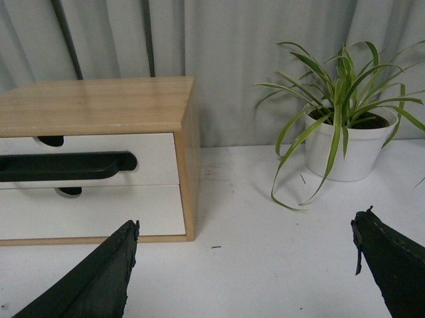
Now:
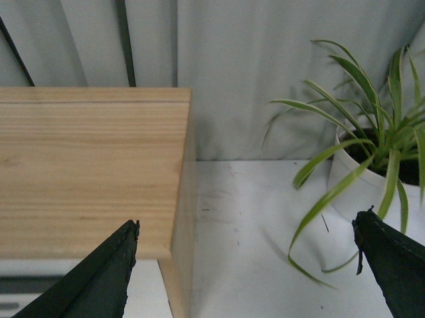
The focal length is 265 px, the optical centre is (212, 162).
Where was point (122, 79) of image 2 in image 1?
[146, 75]
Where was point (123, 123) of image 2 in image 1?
[149, 89]
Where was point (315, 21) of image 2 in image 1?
[277, 29]
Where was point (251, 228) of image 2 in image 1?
[243, 183]
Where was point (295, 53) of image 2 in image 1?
[267, 52]
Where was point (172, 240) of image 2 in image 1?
[181, 121]
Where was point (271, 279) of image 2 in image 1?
[259, 210]
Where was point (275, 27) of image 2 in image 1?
[251, 34]
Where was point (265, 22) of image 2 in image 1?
[243, 31]
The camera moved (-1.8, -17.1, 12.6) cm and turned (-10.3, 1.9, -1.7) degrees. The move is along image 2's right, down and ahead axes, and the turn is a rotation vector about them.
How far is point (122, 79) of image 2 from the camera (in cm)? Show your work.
Match in image 1: (146, 75)
Lens distortion: small
Without the rotation = (146, 75) rotated by (10.3, -1.9, 1.7) degrees = (134, 15)
Shift in y = 15 − 79 = -64 px
Pixels from centre = 15 − 162 = -147 px
Depth = (focal length × move down − pixels from centre × move ahead) / shift = (265 × (-17.1) − (-147) × 12.6) / (-64) = (-4531.5 − (-1852.2)) / (-64) = -2679.3 / (-64) = 41.9 cm
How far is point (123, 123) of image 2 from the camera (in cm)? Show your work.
Match in image 1: (149, 89)
Lens distortion: small
Without the rotation = (149, 89) rotated by (10.3, -1.9, 1.7) degrees = (138, 31)
Shift in y = 31 − 123 = -92 px
Pixels from centre = 31 − 162 = -131 px
Depth = (focal length × move down − pixels from centre × move ahead) / shift = (265 × (-17.1) − (-131) × 12.6) / (-92) = (-4531.5 − (-1650.6)) / (-92) = -2880.9 / (-92) = 31.3 cm
